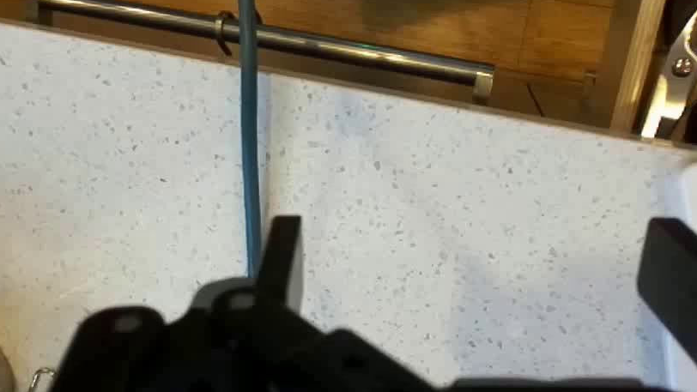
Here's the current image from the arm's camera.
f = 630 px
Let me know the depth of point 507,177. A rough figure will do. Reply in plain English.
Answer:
0.32 m, roughly.
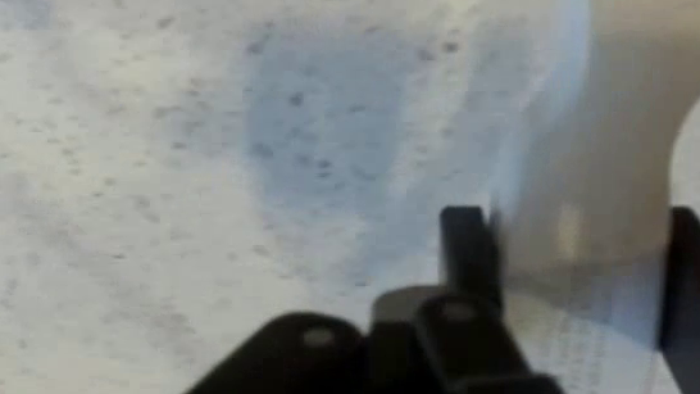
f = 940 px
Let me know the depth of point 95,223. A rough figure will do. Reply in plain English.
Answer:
0.25 m, roughly.
